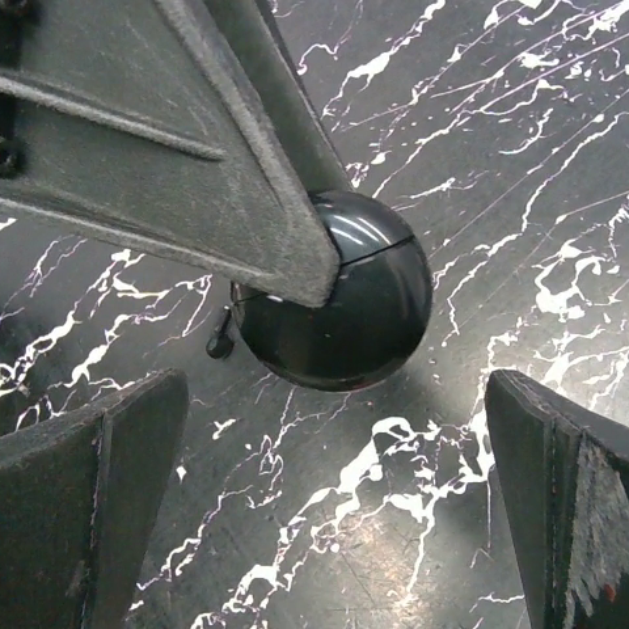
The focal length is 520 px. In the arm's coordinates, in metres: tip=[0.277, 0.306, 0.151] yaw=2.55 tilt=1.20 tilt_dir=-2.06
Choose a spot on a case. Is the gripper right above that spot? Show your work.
Case: at (350, 308)
Where the gripper would land: (335, 377)
Gap right in the image ≈ 0.013 m
Gap up in the image ≈ 0.008 m
Image right, in the arm's axes = (cos(yaw), sin(yaw)) = (cos(2.55), sin(2.55)) = (-0.830, 0.558)
Image up, in the arm's axes = (-sin(yaw), cos(yaw)) = (-0.558, -0.830)
Move = gap right × image right + gap up × image up = 0.013 × (-0.830, 0.558) + 0.008 × (-0.558, -0.830) = (-0.015, 0.001) m
New position = tip + move = (0.277, 0.306) + (-0.015, 0.001) = (0.262, 0.307) m
Distance to move = √((-0.015)² + 0.001²) = 0.015 m
Lined up (within 0.02 m)? 0.015 < 0.02, so yes
